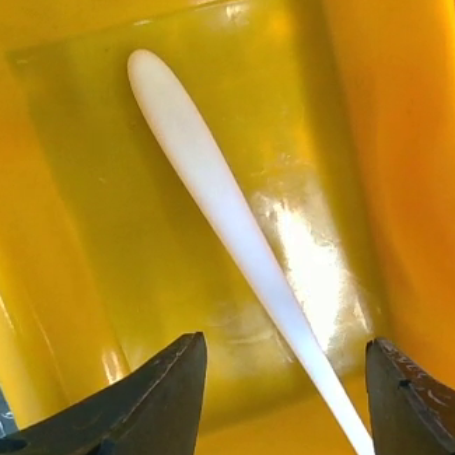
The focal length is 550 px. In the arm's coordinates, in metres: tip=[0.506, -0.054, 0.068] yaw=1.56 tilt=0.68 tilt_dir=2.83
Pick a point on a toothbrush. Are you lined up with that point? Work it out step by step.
Toothbrush: at (178, 126)
Going straight down, the gripper lands at: (252, 295)
Offset right in the image ≈ -0.025 m
Offset up in the image ≈ 0.058 m
Image right, in the arm's axes = (cos(yaw), sin(yaw)) = (cos(1.56), sin(1.56)) = (0.011, 1.000)
Image up, in the arm's axes = (-sin(yaw), cos(yaw)) = (-1.000, 0.011)
Move = offset right * image right + offset up * image up = -0.025 * (0.011, 1.000) + 0.058 * (-1.000, 0.011) = (-0.058, -0.024) m
Target = tip + move = (0.506, -0.054) + (-0.058, -0.024) = (0.448, -0.078) m
Distance to move = sqrt((-0.058)^2 + (-0.024)^2) = 0.063 m
Lined up (within 0.02 m)? 0.063 >= 0.02, so no
